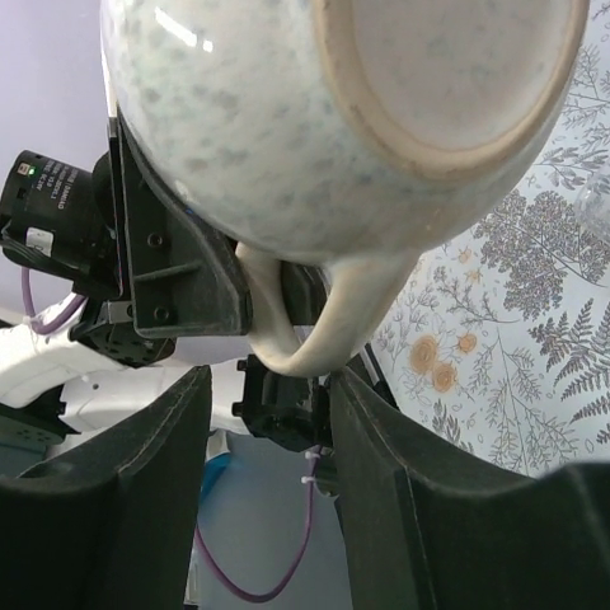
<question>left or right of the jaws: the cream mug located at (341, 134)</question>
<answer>Right.</answer>
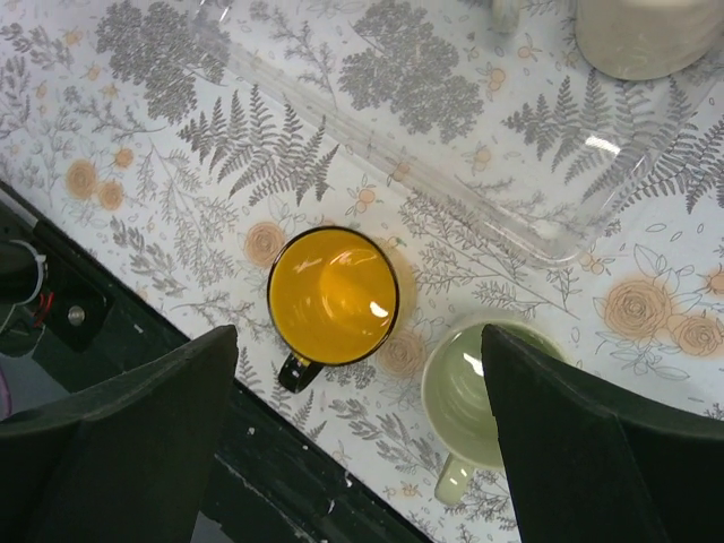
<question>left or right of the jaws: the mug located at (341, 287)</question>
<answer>Left.</answer>
